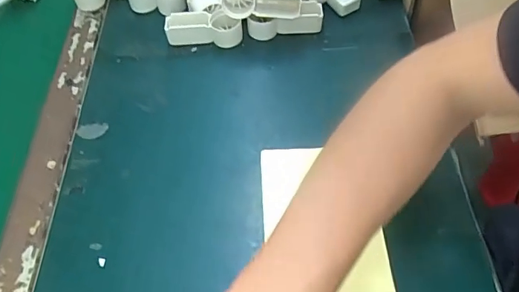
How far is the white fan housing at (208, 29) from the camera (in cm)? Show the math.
Endpoints: (164, 29), (242, 29)
True size ≈ 9.5 cm
Size in the image = 242 - 164 = 78 px
Focal length ≈ 470 px
Depth = focal length × true size / size in the image = 470 × 9.5 / 78 = 57.2 cm
